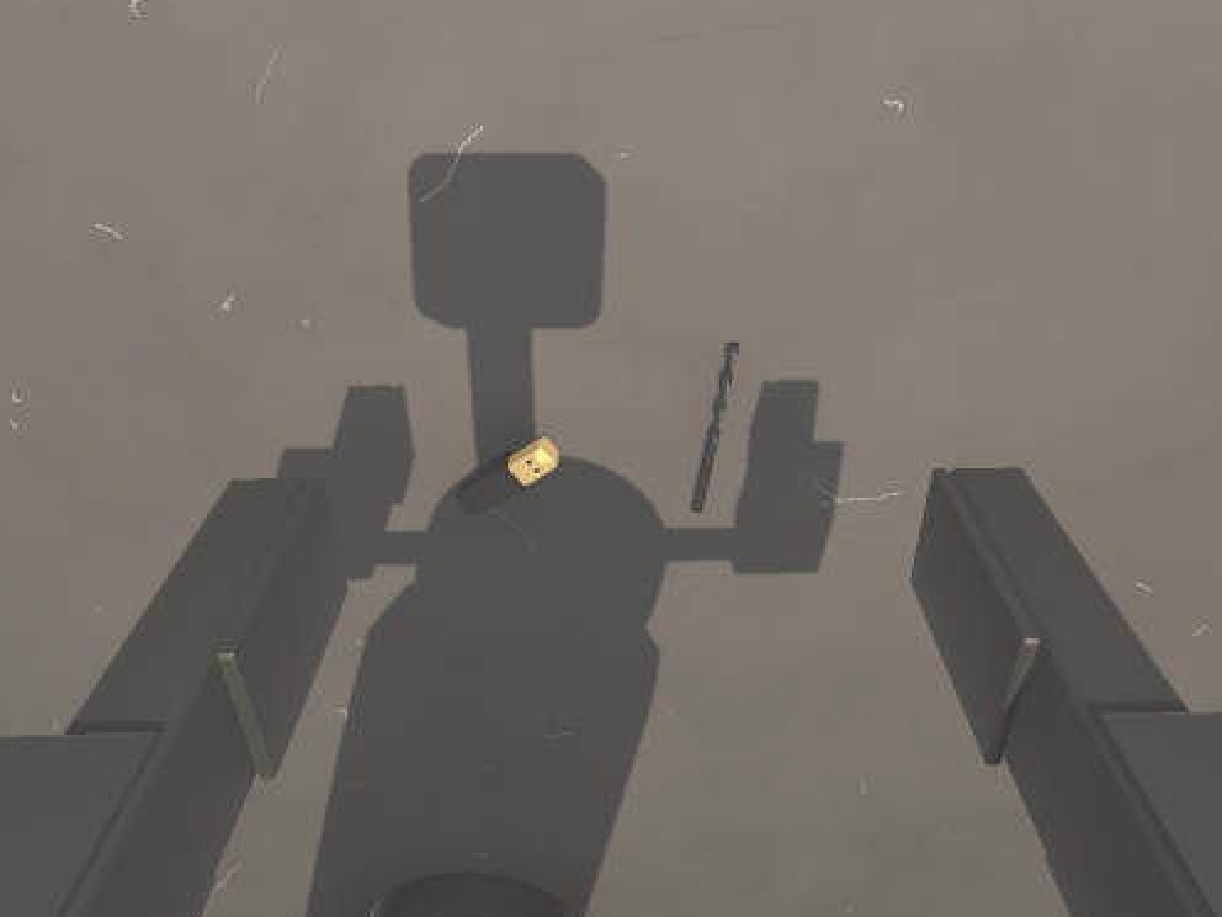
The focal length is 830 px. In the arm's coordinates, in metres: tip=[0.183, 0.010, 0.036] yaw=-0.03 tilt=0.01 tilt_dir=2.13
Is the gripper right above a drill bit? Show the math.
Drill bit: pixel (715, 430)
Spot straight below the gripper: (629, 278)
Error right in the image ~ 0.024 m
Error up in the image ~ -0.046 m
Image right, in the arm's axes = (cos(yaw), sin(yaw)) = (cos(-0.03), sin(-0.03)) = (1.000, -0.030)
Image up, in the arm's axes = (-sin(yaw), cos(yaw)) = (0.030, 1.000)
Move = error right * image right + error up * image up = 0.024 * (1.000, -0.030) + (-0.046) * (0.030, 1.000) = (0.023, -0.047) m
Target = tip + move = (0.183, 0.010) + (0.023, -0.047) = (0.206, -0.037) m
Distance to move = sqrt(0.023**2 + (-0.047)**2) = 0.052 m
Lined up (within 0.02 m)? 0.052 >= 0.02, so no
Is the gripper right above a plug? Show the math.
Plug: pixel (506, 476)
Spot straight below the gripper: (629, 278)
Error right in the image ~ -0.035 m
Error up in the image ~ -0.055 m
Image right, in the arm's axes = (cos(yaw), sin(yaw)) = (cos(-0.03), sin(-0.03)) = (1.000, -0.030)
Image up, in the arm's axes = (-sin(yaw), cos(yaw)) = (0.030, 1.000)
Move = error right * image right + error up * image up = -0.035 * (1.000, -0.030) + (-0.055) * (0.030, 1.000) = (-0.037, -0.054) m
Target = tip + move = (0.183, 0.010) + (-0.037, -0.054) = (0.146, -0.044) m
Distance to move = sqrt((-0.037)**2 + (-0.054)**2) = 0.065 m
Lined up (within 0.02 m)? 0.065 >= 0.02, so no
